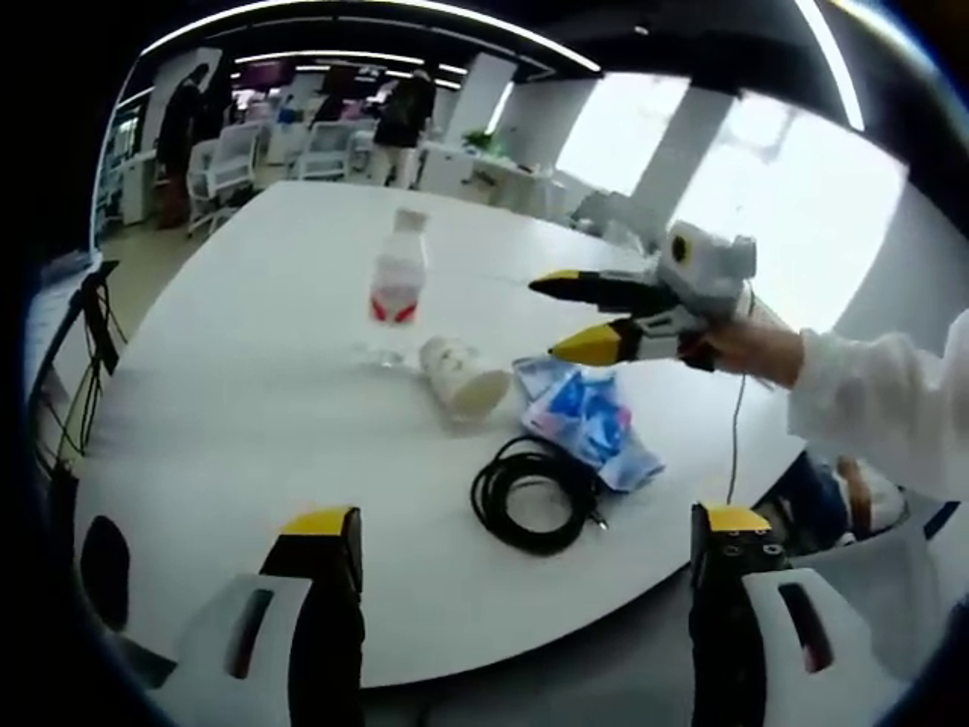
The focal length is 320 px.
Q1. How about the paper cup at (462, 379), does it exceed 50 millimetres across? Return a boolean.
A1. true

Q2. Estimate the camera's range to the blue packet at (583, 417).
A2. 320 millimetres

Q3. distance from camera to the paper cup at (462, 379)?
A3. 293 millimetres

Q4. Need the paper cup at (462, 379)'s length.
A4. 95 millimetres

